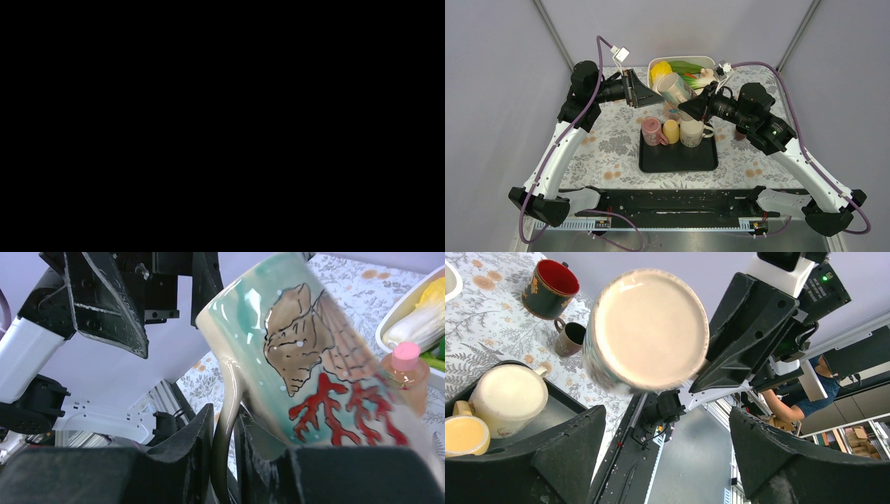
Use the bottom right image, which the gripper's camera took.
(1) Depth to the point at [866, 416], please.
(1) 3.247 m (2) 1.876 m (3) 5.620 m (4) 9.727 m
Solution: 1
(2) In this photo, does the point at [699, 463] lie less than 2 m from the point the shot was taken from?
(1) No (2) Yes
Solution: 2
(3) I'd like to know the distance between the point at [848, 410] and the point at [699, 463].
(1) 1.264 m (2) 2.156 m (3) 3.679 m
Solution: 3
